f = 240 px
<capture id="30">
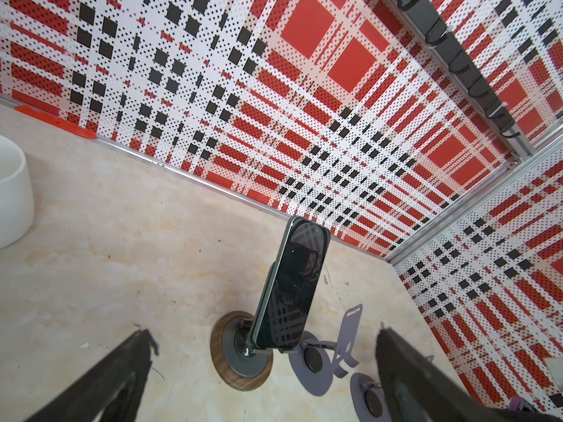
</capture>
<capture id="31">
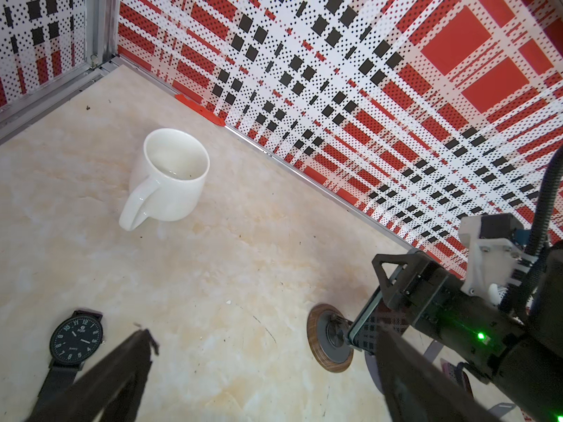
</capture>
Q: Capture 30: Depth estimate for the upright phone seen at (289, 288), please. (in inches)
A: Approximately 10.9 in.
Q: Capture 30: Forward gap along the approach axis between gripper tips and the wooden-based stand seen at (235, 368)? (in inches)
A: Approximately 4.5 in.
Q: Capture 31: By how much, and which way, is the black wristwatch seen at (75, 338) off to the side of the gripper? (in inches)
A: 6.9 in left.
